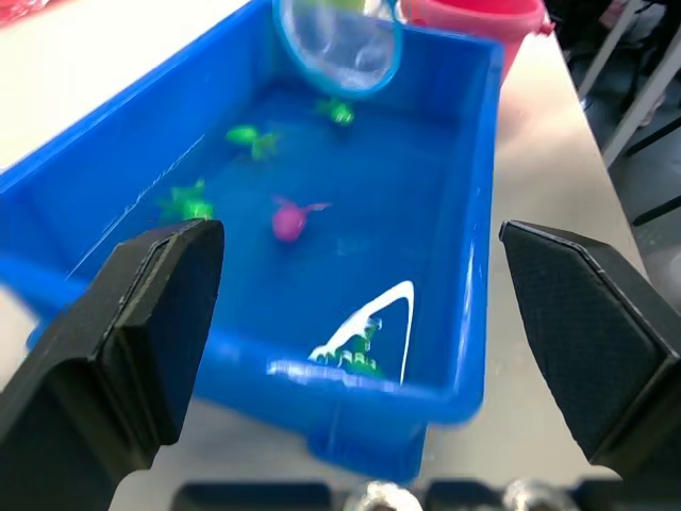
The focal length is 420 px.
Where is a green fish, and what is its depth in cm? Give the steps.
Location: (245, 135)
Edges: (226, 134), (275, 150)
Span in the image = sqrt((275 - 226)^2 + (150 - 134)^2) = 52 px
Physical span: about 3.7 cm
Distance from the camera = focal length * physical span / span in the image = 420 * 3.7 / 52 = 29.9 cm
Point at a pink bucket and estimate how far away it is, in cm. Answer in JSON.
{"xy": [487, 16], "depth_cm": 29.5}
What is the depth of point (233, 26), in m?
0.272
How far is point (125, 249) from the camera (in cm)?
7.0
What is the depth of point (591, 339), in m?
0.067
